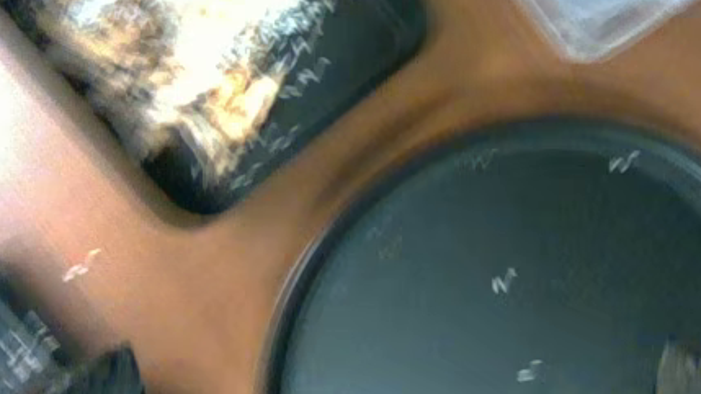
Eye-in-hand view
(1) To point the jaws dead-on at the small black tray at [353, 51], how much should they move horizontally and vertically in the end effector's frame, in inches?
Solution: Left 1.3 inches / up 0.1 inches
